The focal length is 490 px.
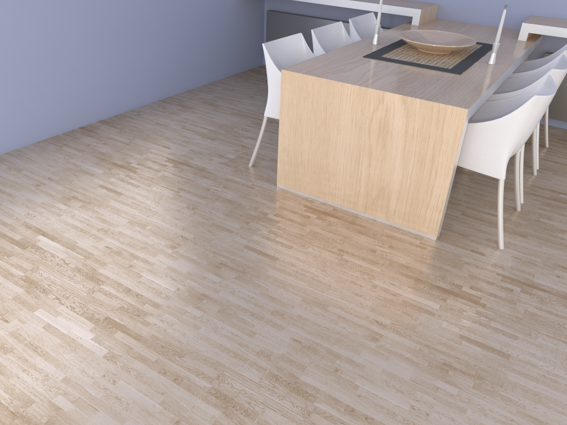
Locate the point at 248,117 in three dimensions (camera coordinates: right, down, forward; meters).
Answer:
(-0.29, -0.78, 4.04)

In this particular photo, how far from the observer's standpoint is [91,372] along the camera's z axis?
1.76 m

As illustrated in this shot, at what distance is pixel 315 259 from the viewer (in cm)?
240

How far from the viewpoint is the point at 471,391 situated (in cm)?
176

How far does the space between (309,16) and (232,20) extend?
77cm

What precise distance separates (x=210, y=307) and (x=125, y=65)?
2577 millimetres

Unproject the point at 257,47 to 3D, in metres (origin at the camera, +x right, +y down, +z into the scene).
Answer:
(-0.28, -1.79, 5.31)

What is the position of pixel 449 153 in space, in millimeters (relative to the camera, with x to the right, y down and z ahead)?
(793, -282, 2348)

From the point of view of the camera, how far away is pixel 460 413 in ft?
5.50

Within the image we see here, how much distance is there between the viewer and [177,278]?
7.32 feet

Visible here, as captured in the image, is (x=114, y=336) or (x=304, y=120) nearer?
(x=114, y=336)

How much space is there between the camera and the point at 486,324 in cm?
206

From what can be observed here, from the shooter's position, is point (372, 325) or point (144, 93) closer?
point (372, 325)

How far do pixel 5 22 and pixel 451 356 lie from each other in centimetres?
312

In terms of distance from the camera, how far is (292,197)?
292 cm

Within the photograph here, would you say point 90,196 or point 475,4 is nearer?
point 90,196

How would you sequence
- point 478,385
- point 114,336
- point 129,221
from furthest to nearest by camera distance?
point 129,221
point 114,336
point 478,385

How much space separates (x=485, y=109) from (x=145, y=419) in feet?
7.61

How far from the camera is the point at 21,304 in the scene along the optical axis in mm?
2041

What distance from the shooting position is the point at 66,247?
2.40 m

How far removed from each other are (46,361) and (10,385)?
5.4 inches

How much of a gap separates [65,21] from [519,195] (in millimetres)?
3140

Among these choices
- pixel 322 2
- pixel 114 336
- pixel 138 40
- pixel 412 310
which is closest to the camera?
pixel 114 336
